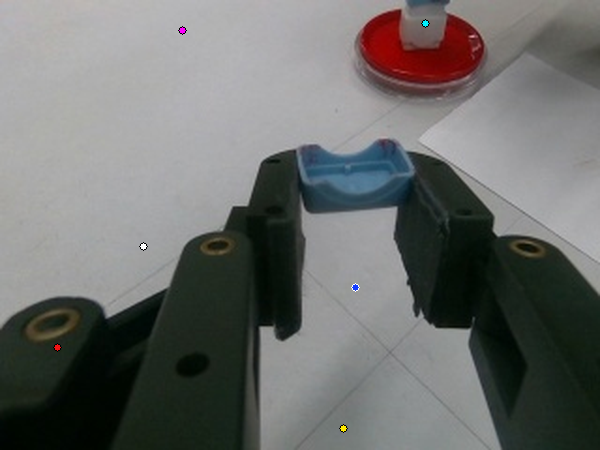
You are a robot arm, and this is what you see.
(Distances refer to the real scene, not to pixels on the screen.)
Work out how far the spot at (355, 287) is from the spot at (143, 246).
I get 0.098 m.
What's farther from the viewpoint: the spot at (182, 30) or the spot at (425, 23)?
I think the spot at (182, 30).
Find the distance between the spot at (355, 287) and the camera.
Depth: 0.172 m.
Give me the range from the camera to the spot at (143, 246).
Estimated at 0.190 m.
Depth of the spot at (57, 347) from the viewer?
The spot at (57, 347) sits about 0.056 m away.
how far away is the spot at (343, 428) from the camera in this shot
About 0.142 m from the camera.
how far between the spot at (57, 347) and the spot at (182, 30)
approx 0.286 m
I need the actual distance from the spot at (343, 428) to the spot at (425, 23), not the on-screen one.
0.215 m
